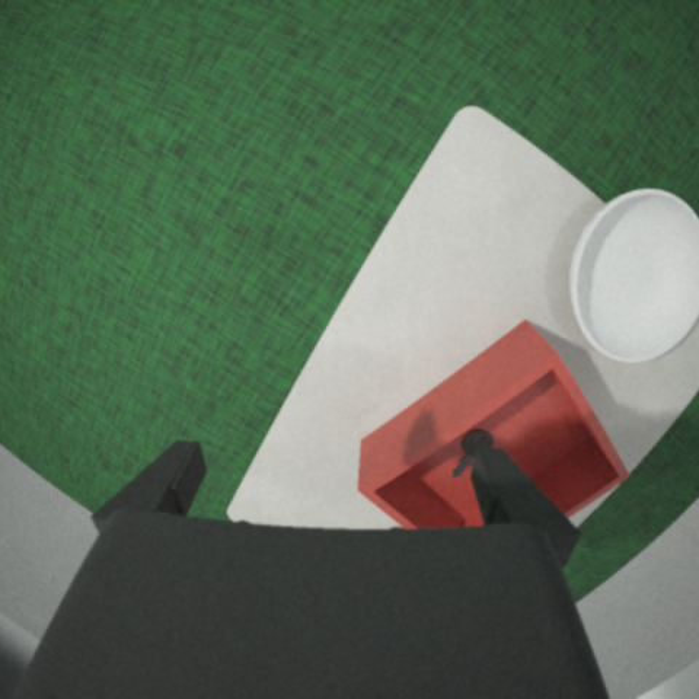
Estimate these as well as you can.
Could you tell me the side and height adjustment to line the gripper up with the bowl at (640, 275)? 21.3 cm right, 3.4 cm up
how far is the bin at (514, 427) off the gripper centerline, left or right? 12.7 cm right
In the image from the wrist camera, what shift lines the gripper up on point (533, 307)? 12.8 cm right, 0.4 cm up
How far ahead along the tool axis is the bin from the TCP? Around 15.2 cm
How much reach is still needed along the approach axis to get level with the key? Around 15.0 cm
